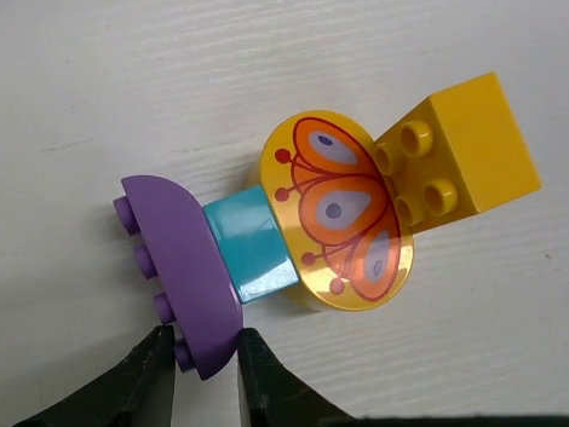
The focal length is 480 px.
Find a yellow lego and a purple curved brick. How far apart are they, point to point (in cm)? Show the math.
Yellow lego: at (454, 160), depth ≈ 11.3 cm
Purple curved brick: at (166, 212), depth ≈ 13.4 cm
Offset in the image plane ≈ 7.2 cm
Depth offset = 13.4 - 11.3 = 2.1 cm
Distance = sqrt(offset in the image plane^2 + depth offset^2) = sqrt(7.2^2 + 2.1^2) = 7.5 cm
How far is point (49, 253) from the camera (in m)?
0.160
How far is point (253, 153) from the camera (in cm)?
17.1
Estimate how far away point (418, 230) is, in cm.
14.0
